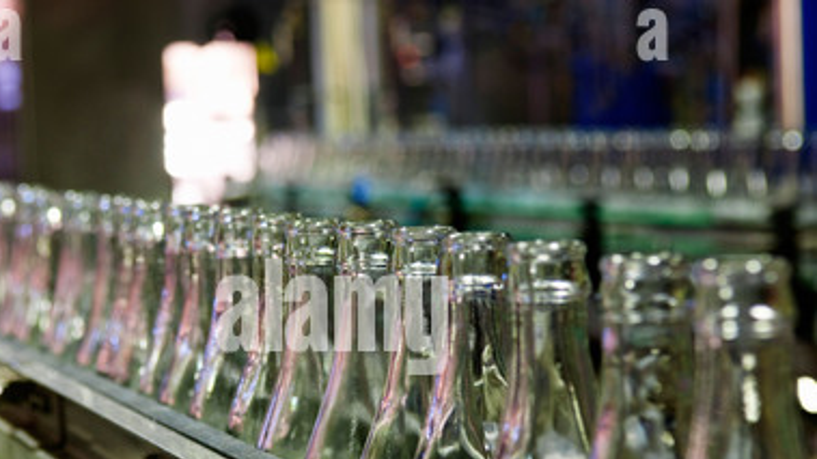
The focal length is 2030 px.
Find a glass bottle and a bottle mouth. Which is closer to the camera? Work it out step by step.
Glass bottle: pixel (632, 427), depth ≈ 59.8 cm
Bottle mouth: pixel (744, 296), depth ≈ 54.0 cm
Compare the depths: 54.0 < 59.8
Closer: bottle mouth
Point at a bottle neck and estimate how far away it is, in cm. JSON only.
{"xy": [647, 399], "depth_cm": 59.7}
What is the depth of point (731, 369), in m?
0.556
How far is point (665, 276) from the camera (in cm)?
57.4
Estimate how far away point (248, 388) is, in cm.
80.9
